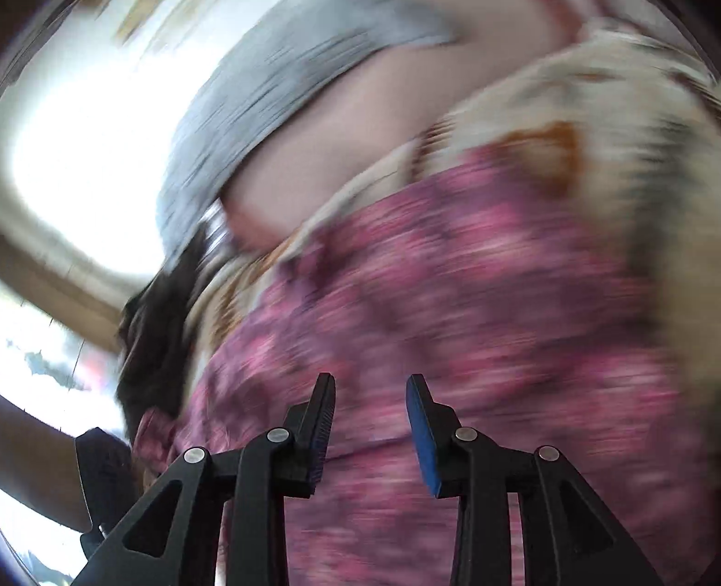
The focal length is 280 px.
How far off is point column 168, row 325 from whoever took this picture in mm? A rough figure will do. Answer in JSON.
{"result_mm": 501}
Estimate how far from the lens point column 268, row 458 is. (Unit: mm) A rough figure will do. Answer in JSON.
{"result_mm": 66}
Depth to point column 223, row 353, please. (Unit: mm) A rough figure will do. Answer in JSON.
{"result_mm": 393}
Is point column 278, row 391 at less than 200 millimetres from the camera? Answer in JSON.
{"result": false}
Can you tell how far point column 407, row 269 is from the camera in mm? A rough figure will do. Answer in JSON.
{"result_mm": 228}
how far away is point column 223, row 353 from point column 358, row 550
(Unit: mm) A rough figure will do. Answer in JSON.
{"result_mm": 341}
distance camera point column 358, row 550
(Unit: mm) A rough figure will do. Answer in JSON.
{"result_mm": 136}
